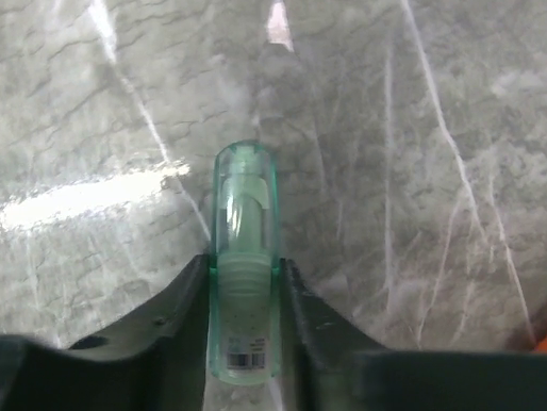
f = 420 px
- estimated depth of the spot at pixel [435, 178]: 160 millimetres
- the spot at pixel [242, 290] z distance from camera: 134 millimetres
- the spot at pixel [503, 165] z-depth: 163 millimetres
- which nearer the spot at pixel [222, 191] vs the spot at pixel [543, 282]: the spot at pixel [222, 191]
- the spot at pixel [360, 131] z-depth: 154 millimetres
- sensor-to-spot at pixel [483, 155] distance: 161 millimetres
- Distance (the spot at pixel [503, 165], the spot at pixel [360, 131]): 59 millimetres
- distance from the spot at pixel [543, 282] to the spot at pixel [242, 290]: 127 millimetres
